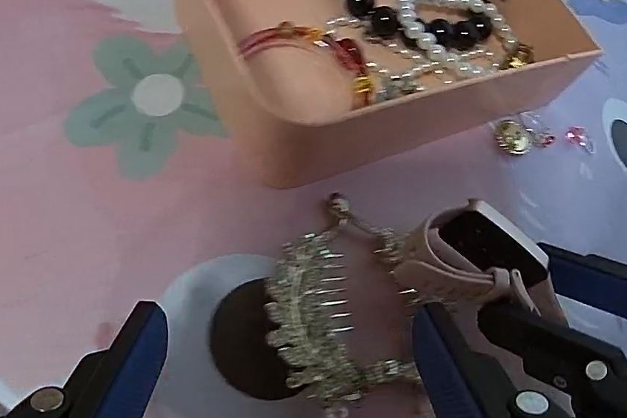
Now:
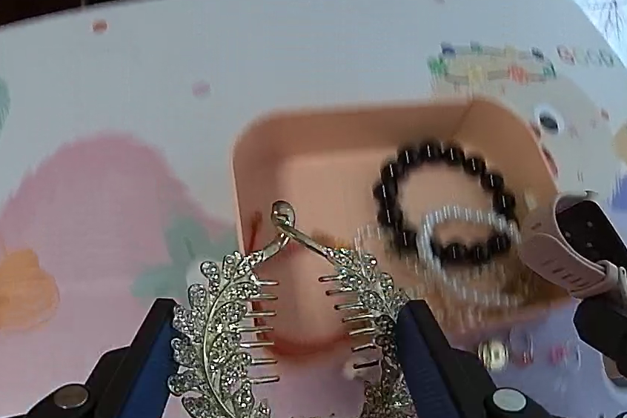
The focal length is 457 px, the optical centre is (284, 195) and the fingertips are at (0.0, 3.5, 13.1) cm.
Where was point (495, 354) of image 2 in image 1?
[516, 137]
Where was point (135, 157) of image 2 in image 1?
out of view
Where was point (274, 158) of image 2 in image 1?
out of view
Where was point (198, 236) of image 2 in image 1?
[140, 53]
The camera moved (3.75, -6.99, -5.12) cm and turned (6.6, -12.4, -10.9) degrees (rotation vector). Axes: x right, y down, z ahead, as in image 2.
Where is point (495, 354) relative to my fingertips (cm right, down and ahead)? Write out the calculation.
Match in image 1: (516, 137)
Lens distortion: large, but it has little effect on this depth
Corrected for the turn = (516, 137) rotated by (-6.6, 12.4, 10.9) degrees = (660, 247)
Parallax in x = 660 - 495 = 165 px
Pixels from centre = 660 - 284 = 376 px
Depth = (focal length * move right - pixels from centre * move ahead) / parallax = (457 * 3.75 - 376 * (-5.12)) / 165 = (1713.75 - (-1925.12)) / 165 = 3638.87 / 165 = 22.1 cm
Right of the camera: about 11.6 cm
Down from the camera: about 8.7 cm
From the fingertips = (right, down, depth) - fingertips = (11.6, 8.7, 22.1) - (0.0, 3.5, 13.1) = (11.6, 5.2, 9.0) cm
Is that point where the fingertips would close? no
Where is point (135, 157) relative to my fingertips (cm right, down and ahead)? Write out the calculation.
Match in image 1: out of view, so can't triangulate
Estimated depth: about 27.4 cm
Right of the camera: about -9.3 cm
Down from the camera: about -2.4 cm
From the fingertips = (right, down, depth) - fingertips = (-9.3, -2.4, 27.4) - (0.0, 3.5, 13.1) = (-9.3, -5.9, 14.3) cm
Is that point where the fingertips would close? no
